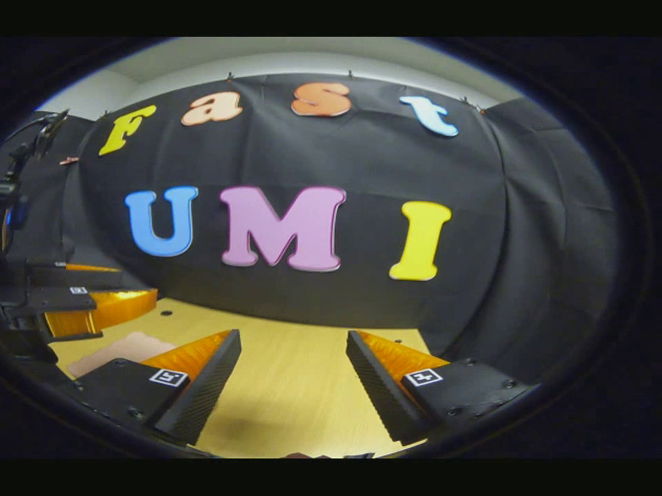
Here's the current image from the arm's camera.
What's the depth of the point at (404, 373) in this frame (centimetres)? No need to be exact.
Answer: 8
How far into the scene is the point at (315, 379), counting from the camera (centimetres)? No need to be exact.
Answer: 46
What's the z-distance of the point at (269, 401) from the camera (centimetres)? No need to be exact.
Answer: 35
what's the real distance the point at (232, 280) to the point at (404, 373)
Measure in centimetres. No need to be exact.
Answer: 68
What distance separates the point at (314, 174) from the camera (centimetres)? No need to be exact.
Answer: 56
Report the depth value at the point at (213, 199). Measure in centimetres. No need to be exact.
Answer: 57
